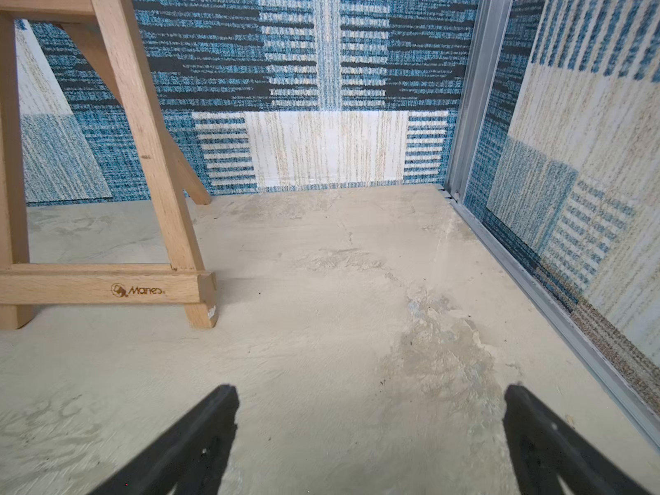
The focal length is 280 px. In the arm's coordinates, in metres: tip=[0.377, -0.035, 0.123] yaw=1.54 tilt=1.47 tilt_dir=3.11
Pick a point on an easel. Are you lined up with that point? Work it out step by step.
Easel: pixel (129, 83)
Going straight down, the gripper lands: below the picture
Error right in the picture ≈ -0.177 m
Error up in the picture ≈ 0.171 m
Picture right, in the arm's axes = (cos(yaw), sin(yaw)) = (cos(1.54), sin(1.54)) = (0.031, 1.000)
Picture up, in the arm's axes = (-sin(yaw), cos(yaw)) = (-1.000, 0.031)
Move = error right * picture right + error up * picture up = -0.177 * (0.031, 1.000) + 0.171 * (-1.000, 0.031) = (-0.176, -0.172) m
New position = tip + move = (0.377, -0.035) + (-0.176, -0.172) = (0.201, -0.207) m
Distance to move = sqrt((-0.176)^2 + (-0.172)^2) = 0.246 m
Lined up (within 0.02 m)? 0.246 >= 0.02, so no
